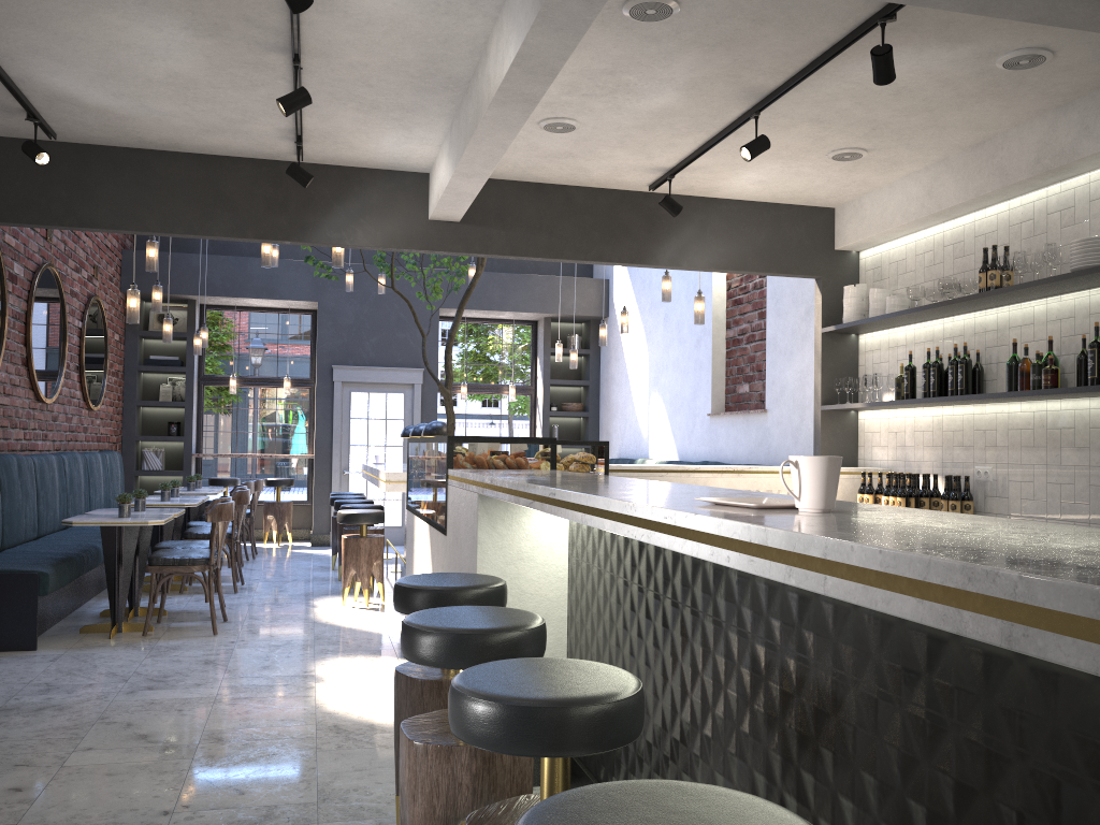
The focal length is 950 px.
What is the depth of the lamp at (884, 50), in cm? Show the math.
Opposite edges: (880, 20), (887, 85)
Physical size ≈ 25.7 cm
Size in the image = sqrt((887 - 880)^2 + (85 - 20)^2) = 65 px
Distance = focal length * physical size / size in the image = 950 * 25.7 / 65 = 375.6 cm
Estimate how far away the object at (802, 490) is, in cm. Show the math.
Opposite edges: (700, 498), (836, 498)
Physical size ≈ 24.8 cm
Size in the image = 836 - 700 = 136 px
Distance = focal length * physical size / size in the image = 950 * 24.8 / 136 = 173.2 cm
